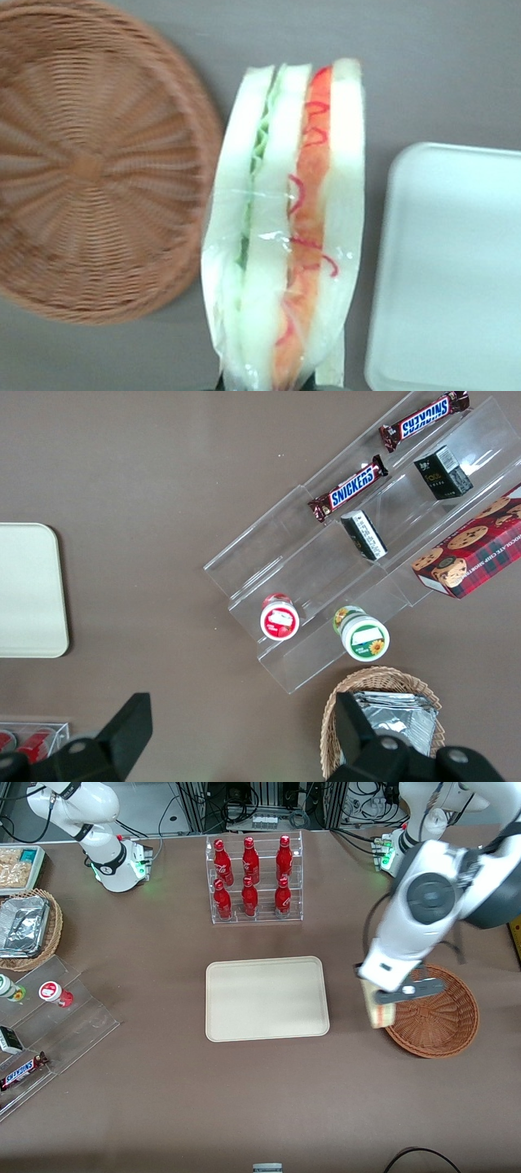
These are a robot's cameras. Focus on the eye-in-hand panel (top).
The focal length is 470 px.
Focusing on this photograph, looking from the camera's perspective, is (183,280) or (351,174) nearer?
(351,174)

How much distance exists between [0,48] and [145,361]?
0.337 meters

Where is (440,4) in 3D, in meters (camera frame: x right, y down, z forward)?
(0.156, -0.165, 0.394)

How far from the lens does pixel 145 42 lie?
39.3 cm

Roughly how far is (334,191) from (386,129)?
0.972ft

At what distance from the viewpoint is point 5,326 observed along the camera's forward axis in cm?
54.3

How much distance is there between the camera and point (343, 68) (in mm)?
179

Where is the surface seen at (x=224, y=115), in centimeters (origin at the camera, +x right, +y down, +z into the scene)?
(-3.3, -7.5, 44.9)

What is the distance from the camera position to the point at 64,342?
532mm

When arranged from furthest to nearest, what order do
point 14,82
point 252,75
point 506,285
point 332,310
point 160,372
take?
point 160,372 → point 14,82 → point 506,285 → point 252,75 → point 332,310

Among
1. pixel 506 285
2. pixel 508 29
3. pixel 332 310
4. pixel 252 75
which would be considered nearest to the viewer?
pixel 332 310

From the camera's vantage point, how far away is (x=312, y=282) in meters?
0.133

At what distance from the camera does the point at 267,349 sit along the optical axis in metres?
0.124

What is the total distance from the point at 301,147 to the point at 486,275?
0.347 m

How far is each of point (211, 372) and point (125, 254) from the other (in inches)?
6.15

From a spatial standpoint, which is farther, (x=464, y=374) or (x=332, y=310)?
(x=464, y=374)

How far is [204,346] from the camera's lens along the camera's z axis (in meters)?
0.499

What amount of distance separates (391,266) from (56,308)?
32.6 cm

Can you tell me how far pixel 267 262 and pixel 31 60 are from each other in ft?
1.370

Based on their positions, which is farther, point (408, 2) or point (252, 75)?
point (408, 2)

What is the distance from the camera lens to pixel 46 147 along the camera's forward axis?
1.569 feet

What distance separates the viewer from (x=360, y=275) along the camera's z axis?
0.453 meters

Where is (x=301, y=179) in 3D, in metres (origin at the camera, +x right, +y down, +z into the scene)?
(0.013, -0.005, 0.150)
